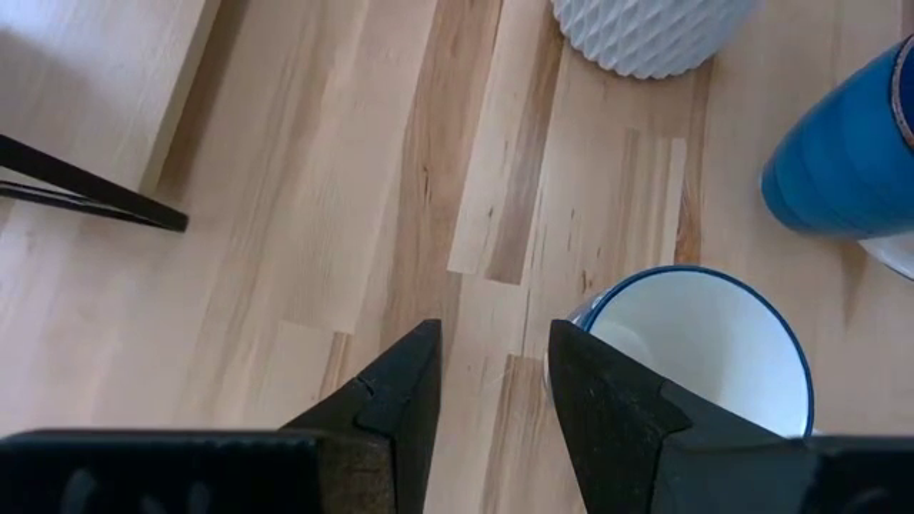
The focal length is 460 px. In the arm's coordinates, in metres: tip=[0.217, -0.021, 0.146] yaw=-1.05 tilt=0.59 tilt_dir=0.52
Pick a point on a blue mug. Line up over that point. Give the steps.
Blue mug: pixel (839, 169)
Going straight down, the gripper lands at: (479, 360)
Offset right in the image ≈ 0.171 m
Offset up in the image ≈ 0.087 m
Image right, in the arm's axes = (cos(yaw), sin(yaw)) = (cos(-1.05), sin(-1.05)) = (0.498, -0.867)
Image up, in the arm's axes = (-sin(yaw), cos(yaw)) = (0.867, 0.498)
Move = offset right × image right + offset up × image up = 0.171 × (0.498, -0.867) + 0.087 × (0.867, 0.498) = (0.161, -0.105) m
New position = tip + move = (0.217, -0.021) + (0.161, -0.105) = (0.378, -0.126) m
Length of the move = √(0.161² + (-0.105)²) = 0.192 m
Lined up before moving (within 0.02 m)? 0.192 ≥ 0.02, so no
